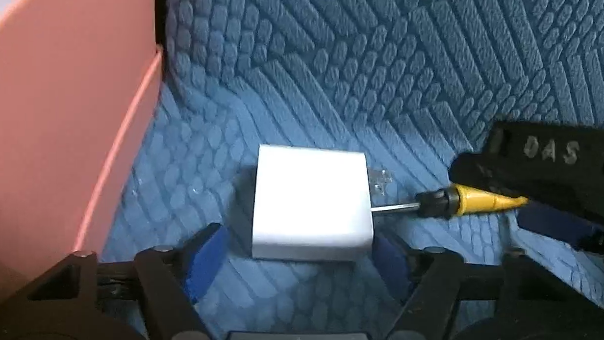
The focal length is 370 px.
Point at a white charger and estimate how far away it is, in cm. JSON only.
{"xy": [313, 204], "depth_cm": 15.7}
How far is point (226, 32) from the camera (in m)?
0.178
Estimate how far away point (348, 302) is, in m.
0.160
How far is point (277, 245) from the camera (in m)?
0.151
